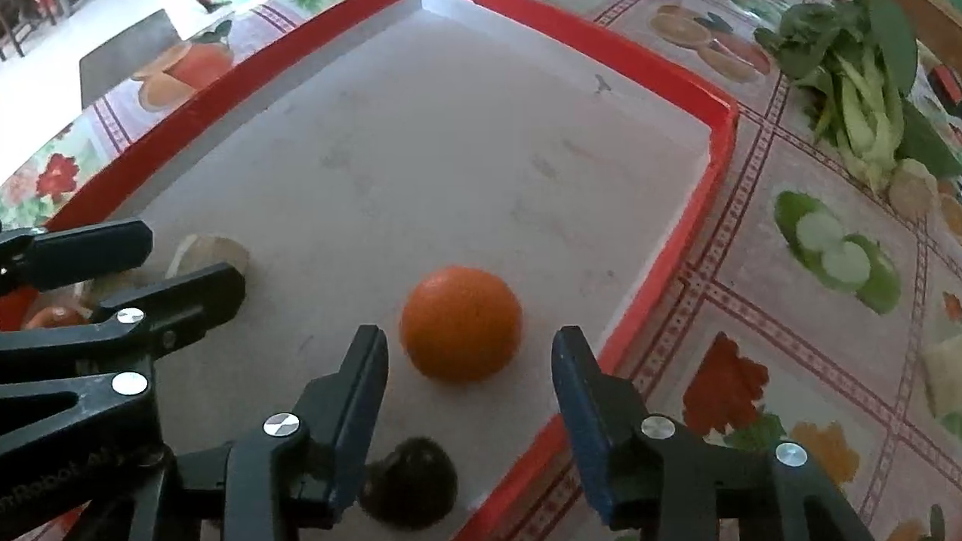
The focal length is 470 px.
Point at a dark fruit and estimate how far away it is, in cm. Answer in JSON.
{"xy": [411, 489], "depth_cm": 10.7}
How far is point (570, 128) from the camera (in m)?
0.21
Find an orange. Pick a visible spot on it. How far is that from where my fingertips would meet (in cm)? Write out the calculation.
Where the fingertips would meet: at (467, 346), depth ≈ 12.9 cm
Orange: at (460, 319), depth ≈ 12.7 cm
Forward = object depth − fingertip depth = 12.7 − 12.9 = -0.2 cm
Right of the fingertips ≈ -0.2 cm
Down from the fingertips ≈ -0.8 cm
Distance = √(forward² + right² + down²) = √((-0.2)² + (-0.2)² + (-0.8)²) = 0.8 cm
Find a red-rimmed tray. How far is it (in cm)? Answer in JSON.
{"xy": [439, 118], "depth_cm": 21.1}
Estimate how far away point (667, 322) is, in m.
0.15
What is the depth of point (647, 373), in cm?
14.4
